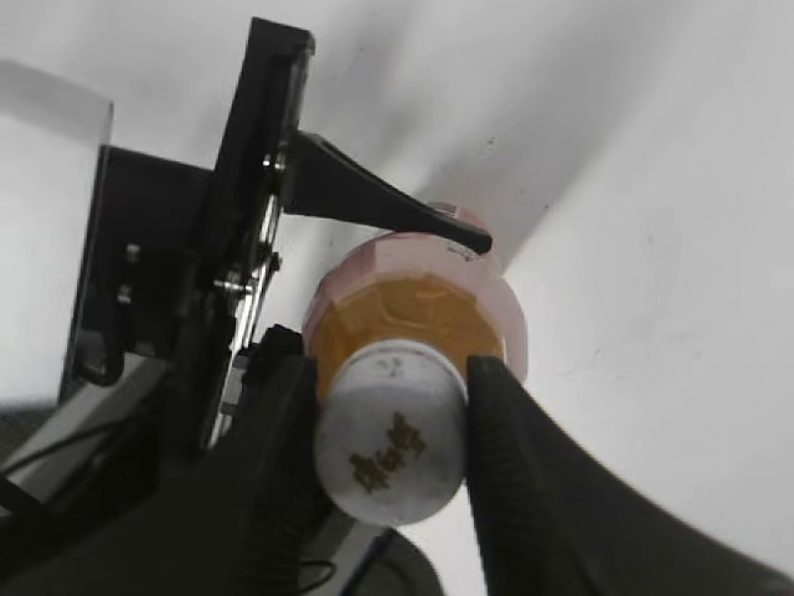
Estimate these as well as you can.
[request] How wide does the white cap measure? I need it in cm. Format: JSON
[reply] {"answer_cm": 2.6}
